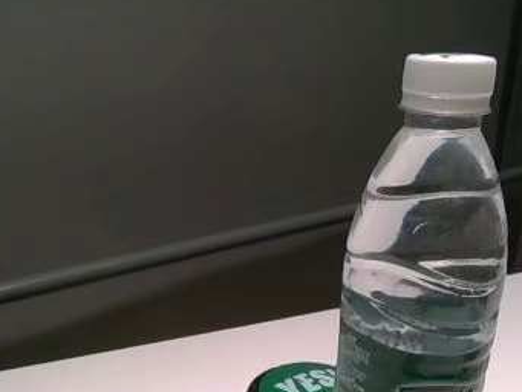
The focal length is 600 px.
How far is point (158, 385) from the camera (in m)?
0.416
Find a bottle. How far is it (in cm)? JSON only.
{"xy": [426, 241], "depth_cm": 20.1}
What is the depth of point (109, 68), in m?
0.824
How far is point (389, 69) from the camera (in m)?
1.070
